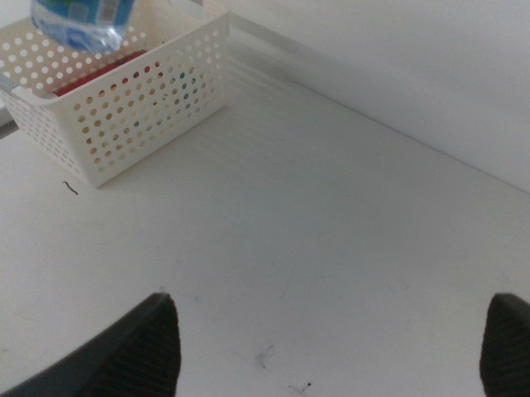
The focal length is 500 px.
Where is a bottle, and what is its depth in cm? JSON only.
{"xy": [82, 22], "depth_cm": 33.4}
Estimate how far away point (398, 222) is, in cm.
61.0
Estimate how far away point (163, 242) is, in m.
0.578
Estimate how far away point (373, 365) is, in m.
0.485
